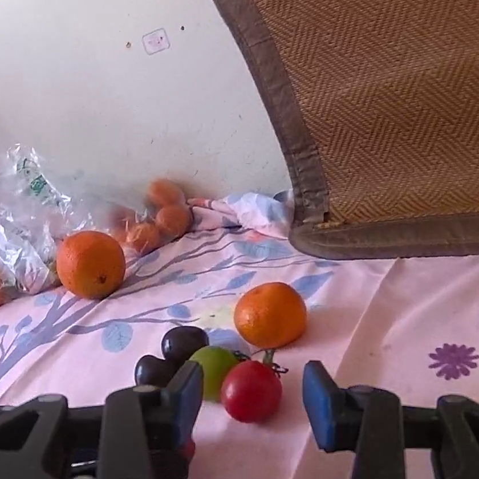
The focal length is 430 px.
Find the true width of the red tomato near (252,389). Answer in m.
About 0.028 m.
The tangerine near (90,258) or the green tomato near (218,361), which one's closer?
The green tomato.
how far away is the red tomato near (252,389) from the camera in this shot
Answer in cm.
About 18.8 cm.
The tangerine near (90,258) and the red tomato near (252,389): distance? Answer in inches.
About 9.2 in.
